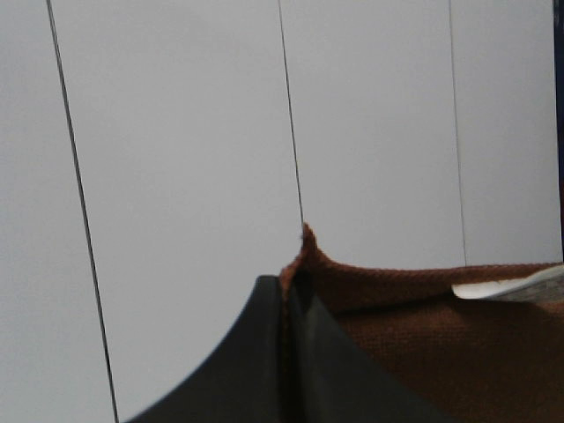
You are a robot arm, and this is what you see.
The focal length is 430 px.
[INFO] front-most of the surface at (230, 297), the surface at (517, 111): the surface at (230, 297)
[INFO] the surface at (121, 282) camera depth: 726 mm
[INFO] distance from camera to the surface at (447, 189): 1023 mm
